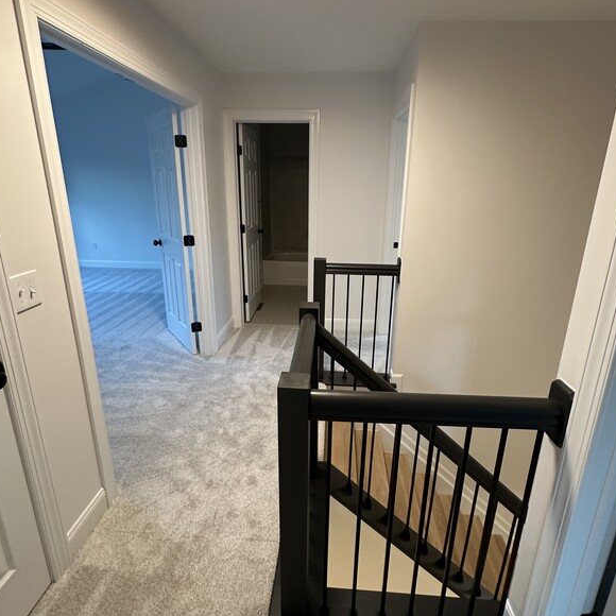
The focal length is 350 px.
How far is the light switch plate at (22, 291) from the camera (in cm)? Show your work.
Edges: (21, 272), (28, 310)
True size ~ 12.9 cm
Apparent size = sqrt((28 - 21)**2 + (310 - 272)**2) = 39 px
Depth = focal length * true size / apparent size = 350 * 12.9 / 39 = 115.8 cm
